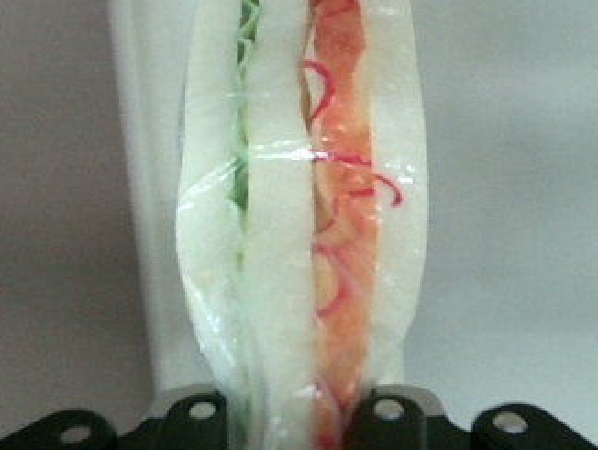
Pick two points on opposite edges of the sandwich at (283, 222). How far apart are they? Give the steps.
Actual span ≈ 4.5 cm
Edge pixels: (177, 222), (426, 222)
Apparent span = 426 − 177 = 249 px
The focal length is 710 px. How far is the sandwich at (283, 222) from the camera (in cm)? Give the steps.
Distance = focal length × actual span / apparent span = 710 × 4.5 / 249 = 12.8 cm
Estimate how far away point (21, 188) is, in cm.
26.7
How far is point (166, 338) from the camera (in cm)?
28.4
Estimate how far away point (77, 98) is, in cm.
25.7
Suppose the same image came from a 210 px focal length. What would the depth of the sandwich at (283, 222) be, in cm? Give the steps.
Distance = focal length × actual span / apparent span = 210 × 4.5 / 249 = 3.8 cm
